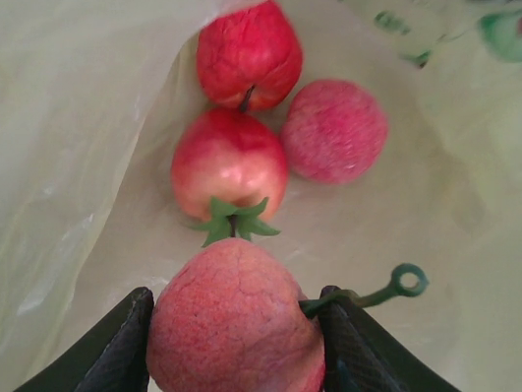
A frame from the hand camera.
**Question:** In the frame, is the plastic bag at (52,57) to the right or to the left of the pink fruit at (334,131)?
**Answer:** left

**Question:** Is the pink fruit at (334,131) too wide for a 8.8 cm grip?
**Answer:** no

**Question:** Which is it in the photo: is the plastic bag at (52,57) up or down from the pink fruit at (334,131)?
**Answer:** up

